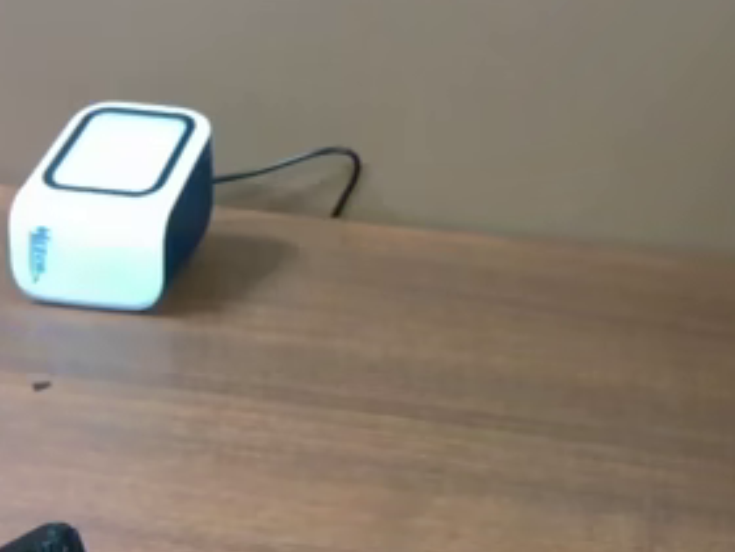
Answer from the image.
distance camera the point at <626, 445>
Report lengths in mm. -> 407
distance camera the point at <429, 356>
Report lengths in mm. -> 478
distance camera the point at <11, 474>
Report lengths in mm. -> 392
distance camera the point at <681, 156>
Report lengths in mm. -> 581
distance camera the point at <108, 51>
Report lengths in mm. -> 633
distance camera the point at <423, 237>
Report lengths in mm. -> 621
